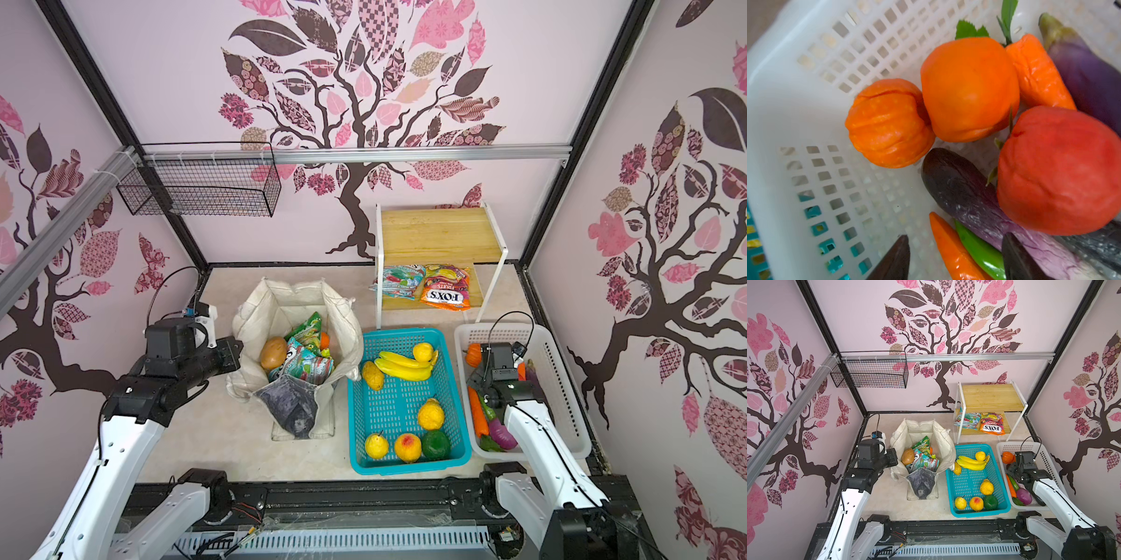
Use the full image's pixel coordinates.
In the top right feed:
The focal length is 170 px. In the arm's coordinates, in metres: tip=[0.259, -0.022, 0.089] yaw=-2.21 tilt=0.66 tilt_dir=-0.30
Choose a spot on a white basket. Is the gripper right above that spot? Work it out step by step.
White basket: pixel (770, 132)
Spot straight below the gripper: (965, 223)
Error right in the image ≈ -0.112 m
Error up in the image ≈ 0.059 m
Image right, in the arm's axes = (cos(yaw), sin(yaw)) = (cos(-2.21), sin(-2.21)) = (-0.597, -0.803)
Image up, in the arm's axes = (-sin(yaw), cos(yaw)) = (0.803, -0.597)
Move = error right × image right + error up × image up = -0.112 × (-0.597, -0.803) + 0.059 × (0.803, -0.597) = (0.114, 0.055) m
Goal = tip + move = (0.259, -0.022) + (0.114, 0.055) = (0.373, 0.033) m
Length of the move = √(0.114² + 0.055²) = 0.127 m
Lined up (within 0.02 m)? 0.127 ≥ 0.02, so no
